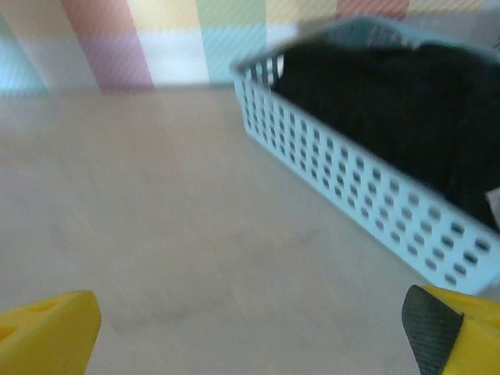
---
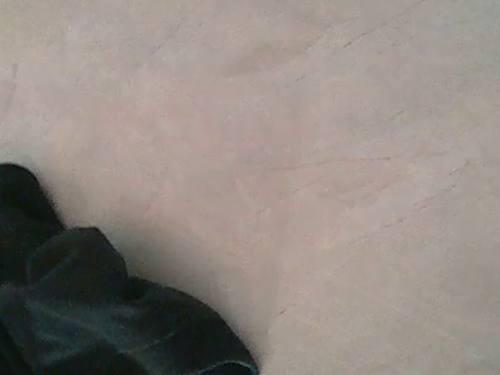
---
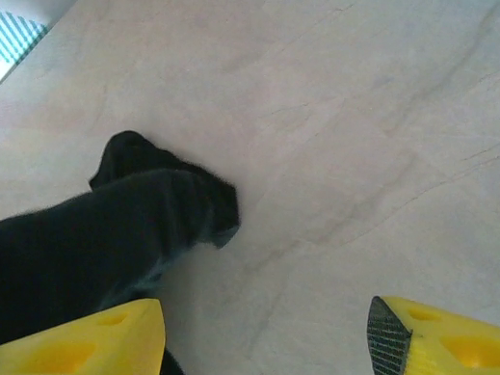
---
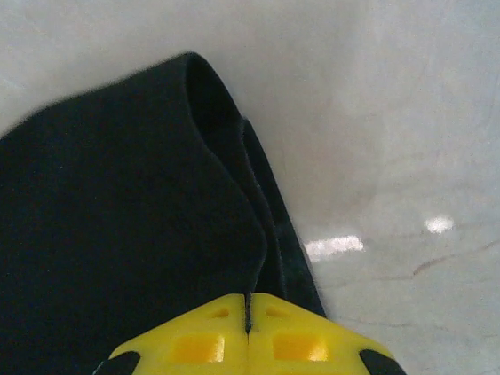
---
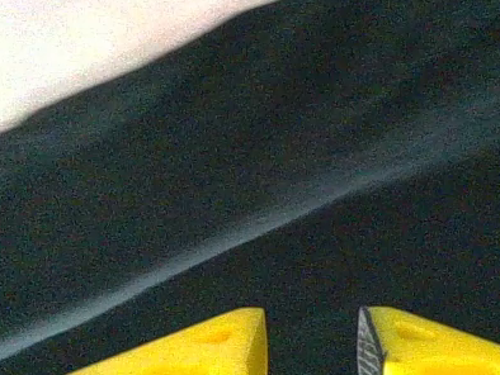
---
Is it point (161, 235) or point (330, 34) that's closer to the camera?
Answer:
point (330, 34)
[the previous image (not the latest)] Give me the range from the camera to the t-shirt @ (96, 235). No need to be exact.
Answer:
roughly 5 inches
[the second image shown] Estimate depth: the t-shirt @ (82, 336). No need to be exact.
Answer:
roughly 10 inches
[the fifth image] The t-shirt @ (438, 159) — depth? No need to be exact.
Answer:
roughly 5 inches
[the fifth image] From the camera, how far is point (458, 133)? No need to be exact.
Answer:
roughly 5 inches
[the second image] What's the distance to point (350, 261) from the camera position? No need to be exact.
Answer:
roughly 9 inches
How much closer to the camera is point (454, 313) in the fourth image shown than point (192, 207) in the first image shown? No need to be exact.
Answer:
7 inches
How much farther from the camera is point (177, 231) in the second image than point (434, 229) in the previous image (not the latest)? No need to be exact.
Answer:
6 inches
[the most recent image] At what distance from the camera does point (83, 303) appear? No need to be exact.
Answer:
roughly 8 inches
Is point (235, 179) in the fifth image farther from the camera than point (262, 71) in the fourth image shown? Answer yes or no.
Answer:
yes
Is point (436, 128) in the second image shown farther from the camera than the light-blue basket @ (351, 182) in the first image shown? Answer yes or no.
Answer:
no
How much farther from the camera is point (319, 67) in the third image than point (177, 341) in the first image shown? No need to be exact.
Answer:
2 inches
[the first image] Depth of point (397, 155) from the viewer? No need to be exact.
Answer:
roughly 10 inches
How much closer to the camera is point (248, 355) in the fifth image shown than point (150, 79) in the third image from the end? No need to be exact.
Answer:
11 inches
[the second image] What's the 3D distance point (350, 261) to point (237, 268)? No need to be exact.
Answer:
roughly 2 inches
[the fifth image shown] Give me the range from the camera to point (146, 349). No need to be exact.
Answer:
roughly 3 inches
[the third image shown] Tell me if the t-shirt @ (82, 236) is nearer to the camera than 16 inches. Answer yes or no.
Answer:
yes
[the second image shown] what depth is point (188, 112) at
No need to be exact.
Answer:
roughly 10 inches
